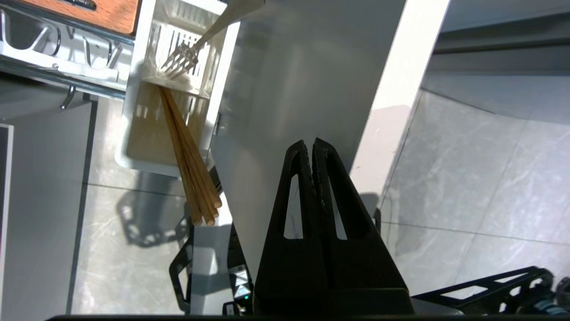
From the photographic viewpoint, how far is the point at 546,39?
472 millimetres

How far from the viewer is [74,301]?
37.67 inches

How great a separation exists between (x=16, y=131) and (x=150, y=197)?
1.713 ft

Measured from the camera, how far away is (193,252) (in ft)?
2.380

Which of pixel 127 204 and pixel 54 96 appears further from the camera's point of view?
pixel 127 204

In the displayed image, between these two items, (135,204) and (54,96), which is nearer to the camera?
(54,96)

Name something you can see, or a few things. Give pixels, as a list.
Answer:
- white utensil box (138,89)
- steel fork (182,60)
- grey tiled floor (467,178)

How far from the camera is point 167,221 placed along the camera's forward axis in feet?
3.170

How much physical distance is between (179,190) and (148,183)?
94mm

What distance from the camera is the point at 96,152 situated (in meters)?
0.799

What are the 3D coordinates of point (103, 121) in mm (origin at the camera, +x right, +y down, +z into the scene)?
(-487, -121, 785)

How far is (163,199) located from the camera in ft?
3.065

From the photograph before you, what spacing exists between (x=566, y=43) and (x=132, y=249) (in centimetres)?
117.6

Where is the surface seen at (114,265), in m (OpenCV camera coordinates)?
(-0.558, 0.331, 0.958)

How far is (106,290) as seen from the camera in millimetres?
977

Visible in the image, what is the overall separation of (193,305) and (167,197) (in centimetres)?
34.4

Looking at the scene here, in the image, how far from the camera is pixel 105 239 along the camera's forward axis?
91.7 cm
